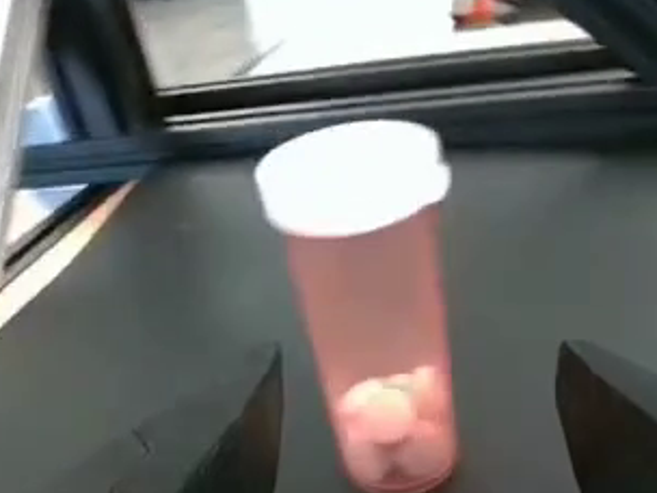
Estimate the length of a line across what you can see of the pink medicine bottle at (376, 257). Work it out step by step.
Physical span ≈ 6.5 cm
Opposite edges: (336, 126), (445, 479)
Span in pixels = sqrt((445 - 336)^2 + (479 - 126)^2) = 369 px
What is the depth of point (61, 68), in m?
0.28
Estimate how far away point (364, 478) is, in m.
0.12
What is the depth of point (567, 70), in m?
0.26
